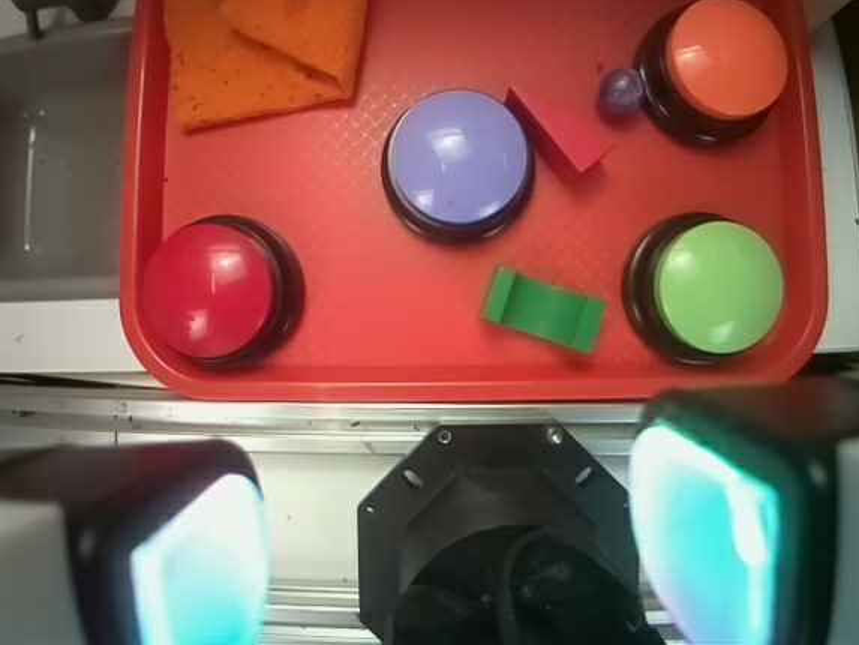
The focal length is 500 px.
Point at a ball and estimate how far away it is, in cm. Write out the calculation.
Position in the image: (619, 93)
Endpoints: (622, 69), (622, 116)
Span in the image = 116 − 69 = 47 px
Real span ≈ 2.5 cm
Distance from the camera = focal length × real span / span in the image = 500 × 2.5 / 47 = 26.6 cm
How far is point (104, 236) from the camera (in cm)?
32.4
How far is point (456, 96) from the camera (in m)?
0.271
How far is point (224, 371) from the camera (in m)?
0.296
